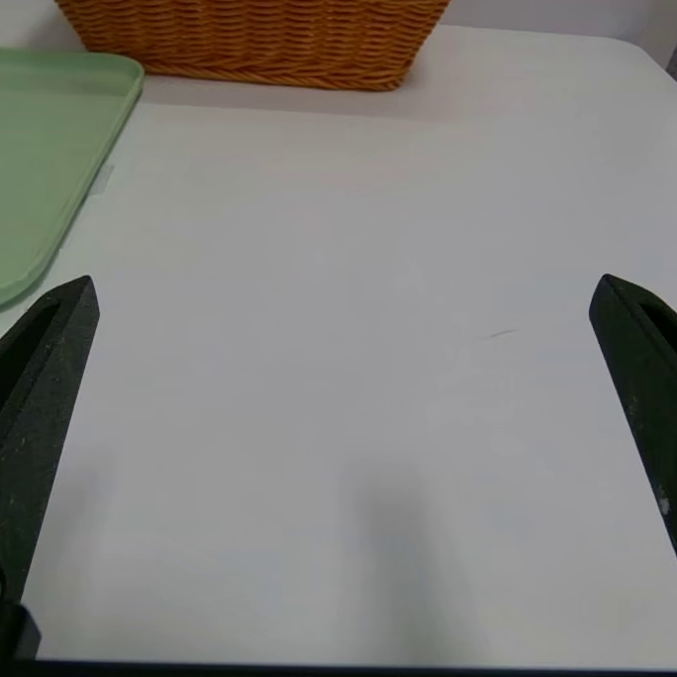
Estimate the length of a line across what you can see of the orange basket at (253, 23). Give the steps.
Physical size: about 24.0 cm
Edge pixels: (72, 27), (434, 27)
Apparent size = 434 - 72 = 362 px
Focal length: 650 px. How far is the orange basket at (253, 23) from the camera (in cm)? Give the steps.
Depth = focal length * physical size / apparent size = 650 * 24.0 / 362 = 43.1 cm
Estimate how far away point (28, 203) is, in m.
0.321
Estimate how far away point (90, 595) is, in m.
0.181
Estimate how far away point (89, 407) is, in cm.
23.0
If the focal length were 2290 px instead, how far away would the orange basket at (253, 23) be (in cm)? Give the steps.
Depth = focal length * physical size / apparent size = 2290 * 24.0 / 362 = 151.8 cm
